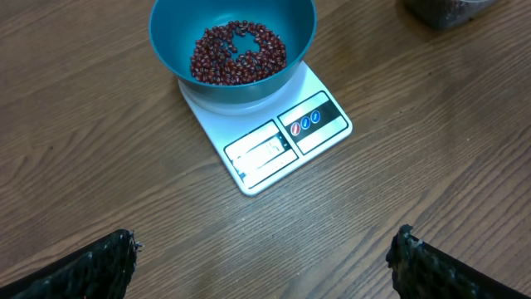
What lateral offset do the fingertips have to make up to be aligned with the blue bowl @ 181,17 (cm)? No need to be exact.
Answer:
left by 10
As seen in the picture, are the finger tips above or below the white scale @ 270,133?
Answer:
below
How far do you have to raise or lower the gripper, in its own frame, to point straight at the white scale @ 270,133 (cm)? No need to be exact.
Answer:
down by 5
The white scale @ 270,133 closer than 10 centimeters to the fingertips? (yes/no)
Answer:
no
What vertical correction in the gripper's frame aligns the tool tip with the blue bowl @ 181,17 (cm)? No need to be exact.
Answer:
up by 7
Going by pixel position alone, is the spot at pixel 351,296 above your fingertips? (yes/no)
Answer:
no
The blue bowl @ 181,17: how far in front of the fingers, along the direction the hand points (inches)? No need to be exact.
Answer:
11
